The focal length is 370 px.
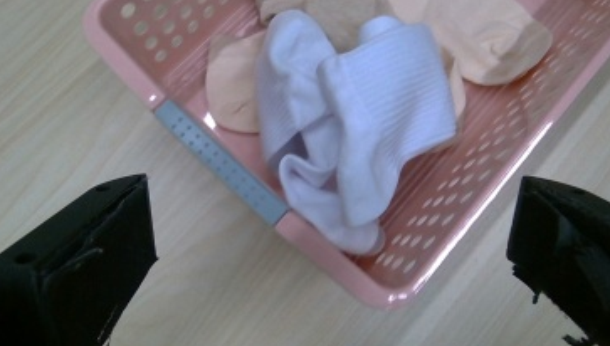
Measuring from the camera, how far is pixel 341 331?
0.777 feet

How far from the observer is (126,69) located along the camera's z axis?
175 millimetres

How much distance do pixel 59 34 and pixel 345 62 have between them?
22.5 cm

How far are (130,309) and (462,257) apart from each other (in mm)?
222

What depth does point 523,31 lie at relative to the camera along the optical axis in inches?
10.70

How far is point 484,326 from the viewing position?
0.789 ft

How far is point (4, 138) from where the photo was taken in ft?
0.82

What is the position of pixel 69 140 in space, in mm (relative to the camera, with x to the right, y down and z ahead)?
(-166, -23, 252)

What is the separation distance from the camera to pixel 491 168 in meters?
0.18

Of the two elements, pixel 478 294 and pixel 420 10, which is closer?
pixel 478 294

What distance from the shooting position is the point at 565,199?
75 millimetres

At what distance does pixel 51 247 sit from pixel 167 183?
0.20m

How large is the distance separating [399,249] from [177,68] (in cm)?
19.5

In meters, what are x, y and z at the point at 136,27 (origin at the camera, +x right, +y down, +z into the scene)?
(-0.098, -0.085, 0.208)

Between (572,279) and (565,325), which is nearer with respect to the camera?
(572,279)

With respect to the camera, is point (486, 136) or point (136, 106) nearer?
point (486, 136)

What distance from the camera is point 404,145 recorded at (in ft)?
0.66
